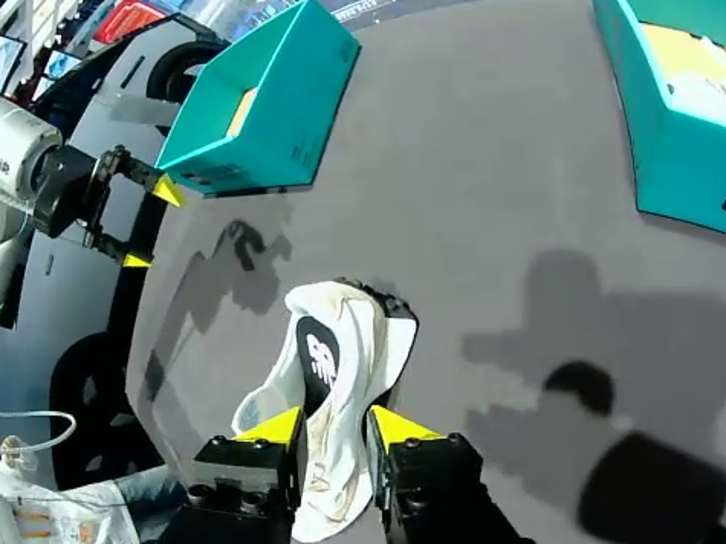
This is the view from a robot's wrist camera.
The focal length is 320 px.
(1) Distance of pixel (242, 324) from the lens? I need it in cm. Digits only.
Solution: 47.0
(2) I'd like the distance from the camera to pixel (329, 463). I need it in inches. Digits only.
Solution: 9.3
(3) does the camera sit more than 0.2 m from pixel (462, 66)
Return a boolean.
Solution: True
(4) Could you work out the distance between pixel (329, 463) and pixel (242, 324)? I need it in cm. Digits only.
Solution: 29.4
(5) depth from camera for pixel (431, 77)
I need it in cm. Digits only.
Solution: 37.9
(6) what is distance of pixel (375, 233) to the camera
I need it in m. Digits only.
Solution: 0.371
